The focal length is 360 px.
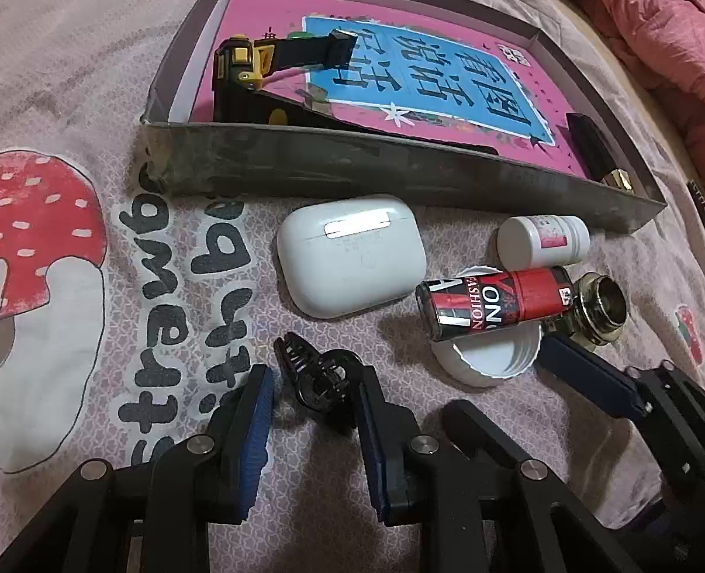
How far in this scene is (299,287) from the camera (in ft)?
0.43

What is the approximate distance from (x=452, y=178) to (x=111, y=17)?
269mm

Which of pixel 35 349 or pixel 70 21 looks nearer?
pixel 35 349

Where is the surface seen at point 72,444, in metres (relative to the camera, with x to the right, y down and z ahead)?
(-0.093, 0.055, 0.086)

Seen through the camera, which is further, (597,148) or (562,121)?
(562,121)

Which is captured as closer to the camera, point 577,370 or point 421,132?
point 577,370

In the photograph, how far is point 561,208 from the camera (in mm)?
170

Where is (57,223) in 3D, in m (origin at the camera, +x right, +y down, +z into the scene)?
(-0.120, -0.026, 0.110)

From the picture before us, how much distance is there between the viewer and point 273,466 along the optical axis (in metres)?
0.11

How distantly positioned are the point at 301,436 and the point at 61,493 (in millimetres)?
80

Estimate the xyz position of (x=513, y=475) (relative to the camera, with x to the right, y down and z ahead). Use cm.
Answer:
(4.0, 4.5, 7.2)

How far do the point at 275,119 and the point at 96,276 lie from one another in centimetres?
8.9

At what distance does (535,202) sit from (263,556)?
0.19 meters

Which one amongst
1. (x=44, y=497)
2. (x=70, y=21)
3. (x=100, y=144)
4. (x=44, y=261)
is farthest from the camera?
(x=70, y=21)

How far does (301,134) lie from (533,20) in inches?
19.13

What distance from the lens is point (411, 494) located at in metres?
0.07

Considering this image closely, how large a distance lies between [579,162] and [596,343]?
13.4 centimetres

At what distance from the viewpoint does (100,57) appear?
150mm

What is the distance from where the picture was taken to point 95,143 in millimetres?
130

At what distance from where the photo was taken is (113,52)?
154 mm

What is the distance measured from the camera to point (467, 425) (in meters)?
0.11

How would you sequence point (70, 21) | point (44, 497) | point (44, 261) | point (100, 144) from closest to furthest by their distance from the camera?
1. point (44, 497)
2. point (44, 261)
3. point (100, 144)
4. point (70, 21)

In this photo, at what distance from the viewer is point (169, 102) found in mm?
123
